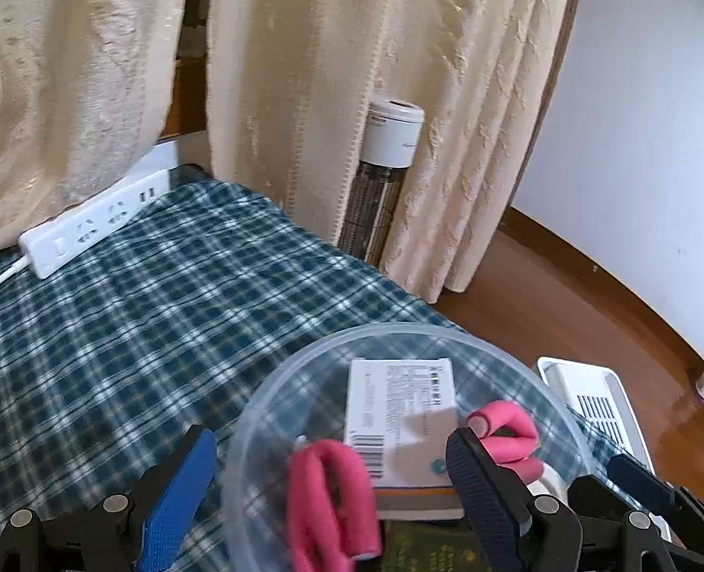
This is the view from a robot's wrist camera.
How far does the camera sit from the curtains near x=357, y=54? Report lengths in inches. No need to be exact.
15in.
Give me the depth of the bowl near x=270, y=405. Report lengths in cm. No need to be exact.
18cm.
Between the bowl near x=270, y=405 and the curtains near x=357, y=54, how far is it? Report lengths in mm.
399mm.
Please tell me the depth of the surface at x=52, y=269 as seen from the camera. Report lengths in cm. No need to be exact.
25cm.
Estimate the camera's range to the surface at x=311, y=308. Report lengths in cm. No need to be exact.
28cm.
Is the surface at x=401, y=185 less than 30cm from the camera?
No.
